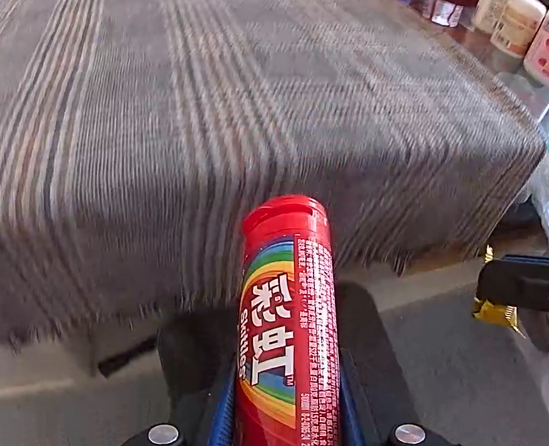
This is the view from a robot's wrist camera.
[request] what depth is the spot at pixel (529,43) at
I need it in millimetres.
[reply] 375 millimetres.
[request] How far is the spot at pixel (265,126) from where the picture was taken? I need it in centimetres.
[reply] 22.2 centimetres.
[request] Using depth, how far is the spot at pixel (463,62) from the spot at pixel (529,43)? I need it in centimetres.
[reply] 15.9 centimetres.
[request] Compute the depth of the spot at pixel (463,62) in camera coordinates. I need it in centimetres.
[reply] 33.0 centimetres.
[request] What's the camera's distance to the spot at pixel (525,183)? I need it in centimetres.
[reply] 29.9 centimetres.
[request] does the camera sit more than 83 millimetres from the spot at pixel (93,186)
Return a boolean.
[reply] True
